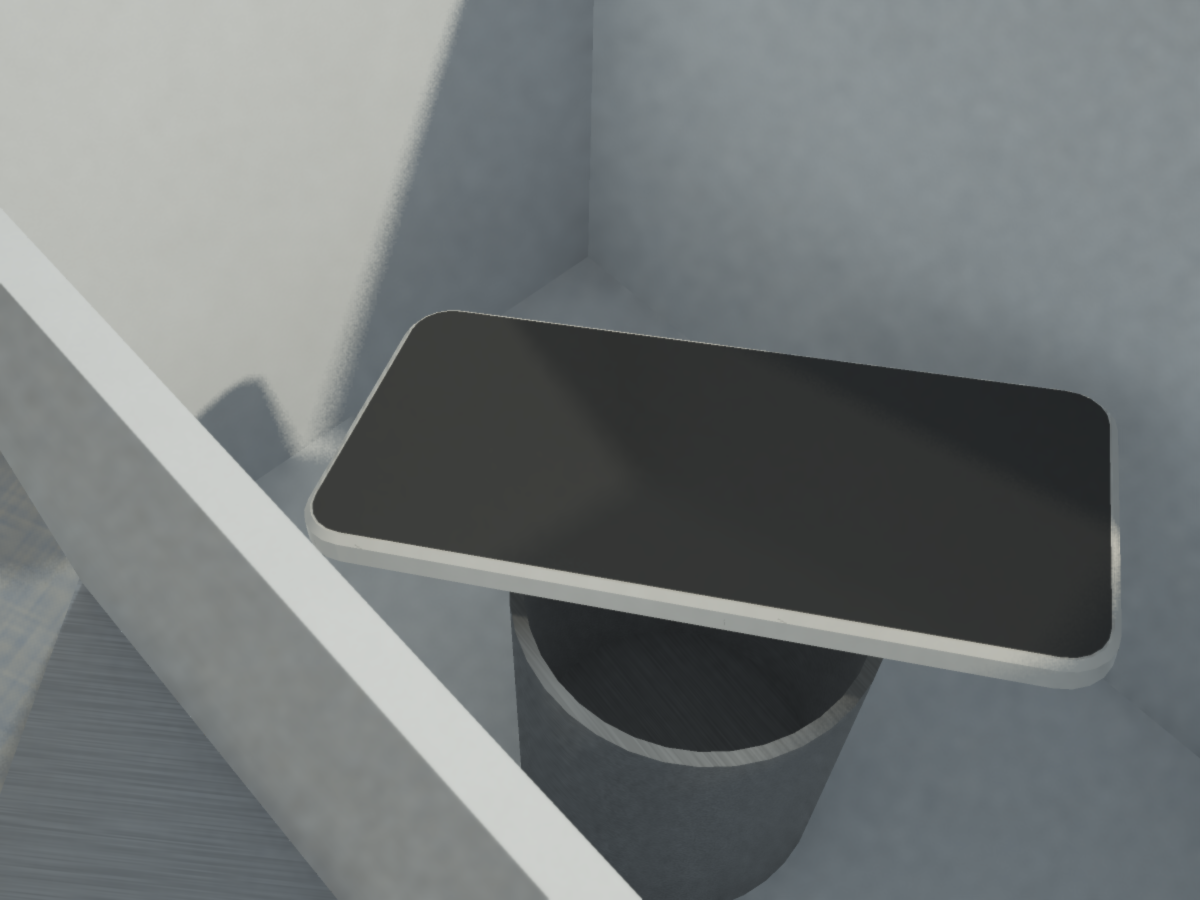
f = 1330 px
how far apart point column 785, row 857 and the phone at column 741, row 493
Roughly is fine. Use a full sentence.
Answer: The direct distance between point column 785, row 857 and the phone at column 741, row 493 works out to 12 cm.
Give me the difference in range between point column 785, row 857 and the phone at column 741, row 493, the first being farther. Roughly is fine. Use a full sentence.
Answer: The extra depth of point column 785, row 857 over the phone at column 741, row 493 is 7 cm.
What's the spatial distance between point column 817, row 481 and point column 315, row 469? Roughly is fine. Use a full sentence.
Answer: The distance separating point column 817, row 481 and point column 315, row 469 is roughly 19 cm.
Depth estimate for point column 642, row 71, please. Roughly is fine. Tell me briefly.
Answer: The camera depth at point column 642, row 71 is 37 cm.
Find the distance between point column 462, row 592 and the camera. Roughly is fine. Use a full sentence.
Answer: The distance from the camera to point column 462, row 592 comes out to 38 cm.
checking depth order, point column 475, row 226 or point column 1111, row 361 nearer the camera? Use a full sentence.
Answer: Of point column 475, row 226 and point column 1111, row 361, nearest the camera position is point column 1111, row 361.
